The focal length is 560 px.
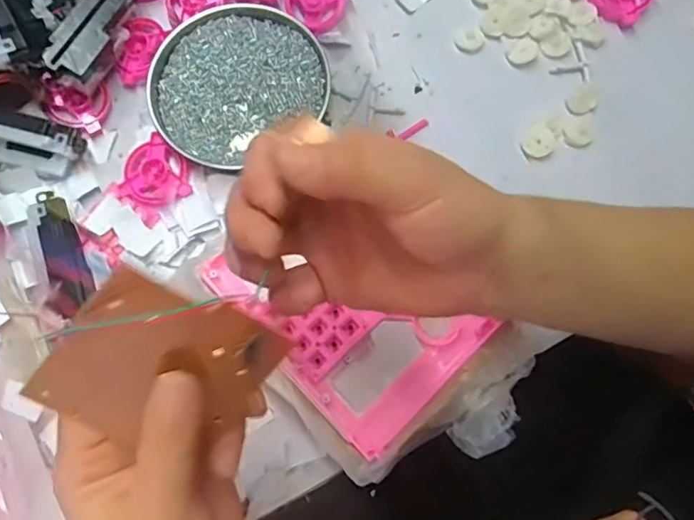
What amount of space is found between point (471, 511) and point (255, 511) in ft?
0.54

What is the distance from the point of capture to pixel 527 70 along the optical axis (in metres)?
0.45

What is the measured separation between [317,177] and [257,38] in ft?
0.93

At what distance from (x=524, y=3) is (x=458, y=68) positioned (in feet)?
0.26

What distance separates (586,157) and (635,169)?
0.131 feet

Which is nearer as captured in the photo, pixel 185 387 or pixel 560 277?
pixel 185 387

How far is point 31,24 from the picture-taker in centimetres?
37.6

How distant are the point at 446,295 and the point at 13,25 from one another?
34.1 cm

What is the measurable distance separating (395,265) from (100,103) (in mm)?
304

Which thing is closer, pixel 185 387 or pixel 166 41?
pixel 185 387

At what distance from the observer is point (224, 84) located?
16.86 inches

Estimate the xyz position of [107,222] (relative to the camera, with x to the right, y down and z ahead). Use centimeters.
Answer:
(-18.0, -2.9, 40.8)

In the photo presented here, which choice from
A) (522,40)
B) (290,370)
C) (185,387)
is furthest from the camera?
(522,40)

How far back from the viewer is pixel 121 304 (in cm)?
19.4

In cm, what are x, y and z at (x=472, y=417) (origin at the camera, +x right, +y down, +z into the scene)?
(8.0, 10.0, 38.1)

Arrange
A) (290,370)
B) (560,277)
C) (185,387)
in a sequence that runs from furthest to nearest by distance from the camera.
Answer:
(290,370)
(560,277)
(185,387)

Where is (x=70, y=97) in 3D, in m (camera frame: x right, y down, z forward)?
(-0.217, -0.128, 0.415)

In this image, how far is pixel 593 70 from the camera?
1.473 feet

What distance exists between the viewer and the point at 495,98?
445 millimetres

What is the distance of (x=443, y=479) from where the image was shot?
45.4 cm

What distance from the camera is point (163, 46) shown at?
1.374 ft

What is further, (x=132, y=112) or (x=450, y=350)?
(x=132, y=112)

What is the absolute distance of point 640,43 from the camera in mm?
460
